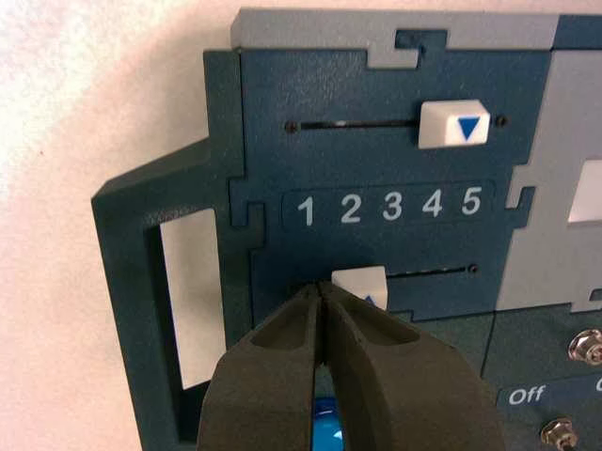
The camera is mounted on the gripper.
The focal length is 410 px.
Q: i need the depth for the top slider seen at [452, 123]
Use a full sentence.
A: The distance from the camera to the top slider seen at [452, 123] comes out to 4.6 inches.
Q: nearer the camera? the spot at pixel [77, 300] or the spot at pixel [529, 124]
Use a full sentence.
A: Depth-wise, of the spot at pixel [77, 300] and the spot at pixel [529, 124], the nearer is the spot at pixel [529, 124].
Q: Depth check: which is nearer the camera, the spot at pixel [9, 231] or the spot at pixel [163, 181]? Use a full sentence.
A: In this photo, of the spot at pixel [9, 231] and the spot at pixel [163, 181], the one closer to the camera is the spot at pixel [163, 181].
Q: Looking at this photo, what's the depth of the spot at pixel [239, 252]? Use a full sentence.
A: Judging by eye, the spot at pixel [239, 252] is 5.4 inches from the camera.
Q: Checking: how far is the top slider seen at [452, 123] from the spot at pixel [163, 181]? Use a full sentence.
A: The estimated distance from the spot at pixel [163, 181] to the top slider seen at [452, 123] is 3.4 inches.
